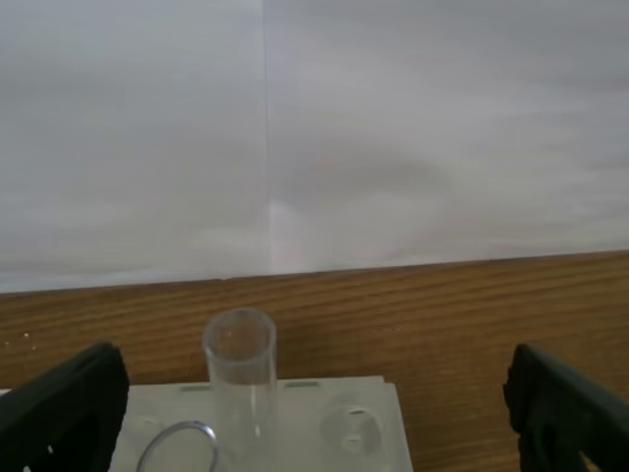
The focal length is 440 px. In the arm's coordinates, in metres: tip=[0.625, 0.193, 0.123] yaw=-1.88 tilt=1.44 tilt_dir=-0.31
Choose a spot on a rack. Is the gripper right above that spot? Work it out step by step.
Rack: pixel (331, 425)
Where the gripper would land: (314, 464)
Offset right in the image ≈ 0.005 m
Offset up in the image ≈ 0.012 m
Image right, in the arm's axes = (cos(yaw), sin(yaw)) = (cos(-1.88), sin(-1.88)) = (-0.304, -0.953)
Image up, in the arm's axes = (-sin(yaw), cos(yaw)) = (0.953, -0.304)
Move = offset right × image right + offset up × image up = 0.005 × (-0.304, -0.953) + 0.012 × (0.953, -0.304) = (0.010, -0.008) m
New position = tip + move = (0.625, 0.193) + (0.010, -0.008) = (0.635, 0.185) m
Distance to move = √(0.010² + (-0.008)²) = 0.013 m
Lined up (within 0.02 m)? 0.013 < 0.02, so yes
